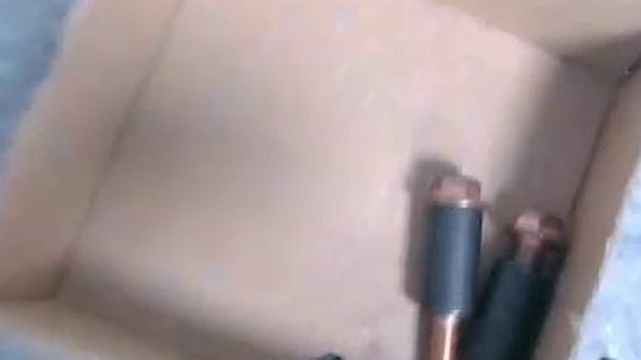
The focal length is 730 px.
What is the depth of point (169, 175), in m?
0.235
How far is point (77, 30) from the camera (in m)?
0.191
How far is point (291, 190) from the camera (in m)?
0.236
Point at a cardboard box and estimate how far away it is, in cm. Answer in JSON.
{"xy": [299, 33], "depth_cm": 24.0}
